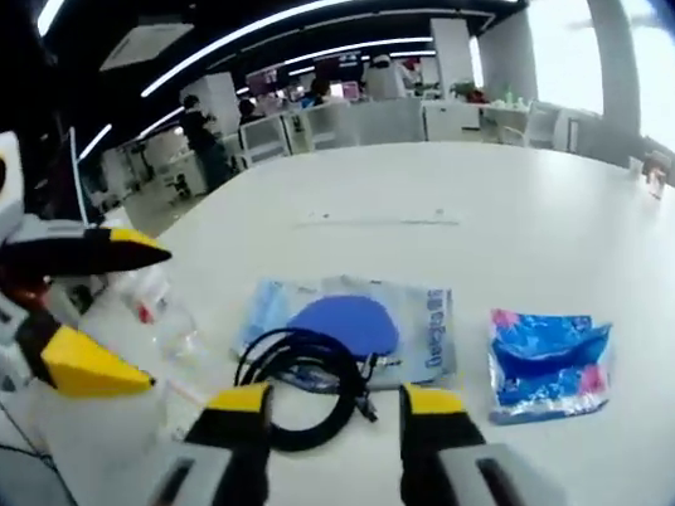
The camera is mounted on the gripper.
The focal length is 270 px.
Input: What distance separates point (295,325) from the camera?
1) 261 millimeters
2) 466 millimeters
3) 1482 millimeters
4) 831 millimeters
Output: 1) 261 millimeters
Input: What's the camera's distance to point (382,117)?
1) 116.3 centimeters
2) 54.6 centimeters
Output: 1) 116.3 centimeters
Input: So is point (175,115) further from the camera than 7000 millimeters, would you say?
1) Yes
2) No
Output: 2) No
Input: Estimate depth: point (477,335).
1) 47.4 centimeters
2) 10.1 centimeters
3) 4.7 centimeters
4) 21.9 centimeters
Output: 4) 21.9 centimeters
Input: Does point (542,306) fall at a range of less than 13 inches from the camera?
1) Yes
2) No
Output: 1) Yes
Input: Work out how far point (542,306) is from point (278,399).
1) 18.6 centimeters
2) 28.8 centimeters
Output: 2) 28.8 centimeters
